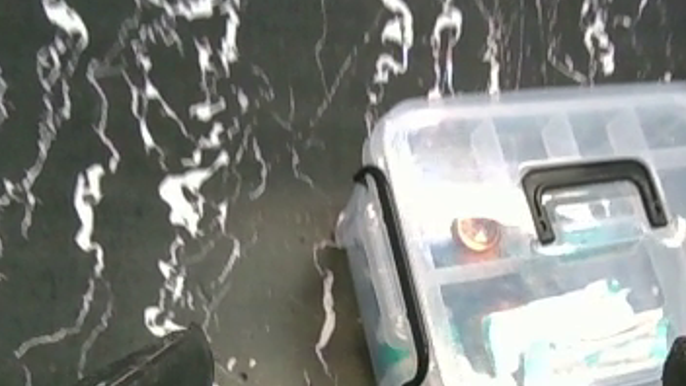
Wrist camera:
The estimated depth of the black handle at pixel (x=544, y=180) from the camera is thirty-nine centimetres.
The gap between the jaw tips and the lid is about twenty-five centimetres.
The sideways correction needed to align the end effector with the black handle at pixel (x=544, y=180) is five centimetres to the right.
